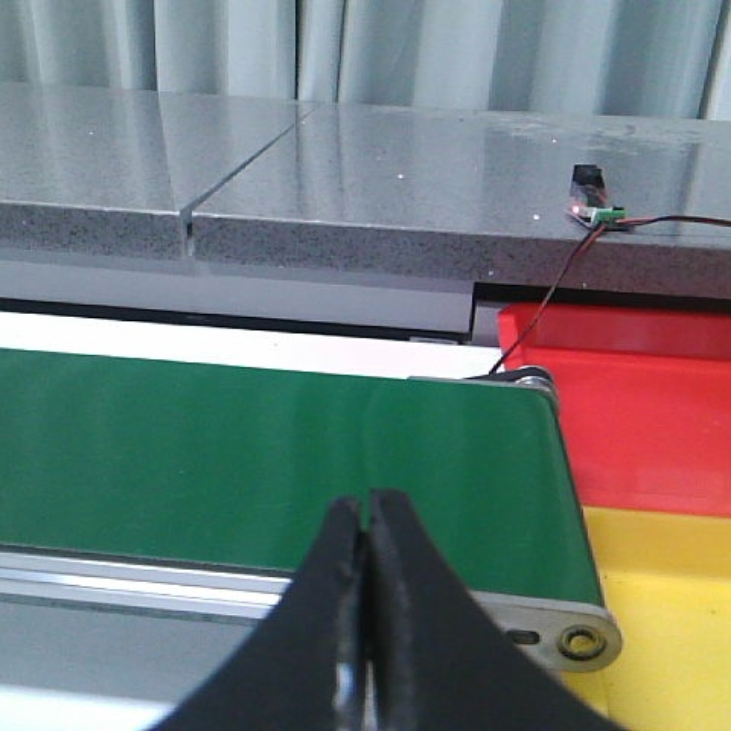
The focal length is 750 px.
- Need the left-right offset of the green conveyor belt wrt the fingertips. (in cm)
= left by 15.2
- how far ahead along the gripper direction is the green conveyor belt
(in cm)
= 19.3
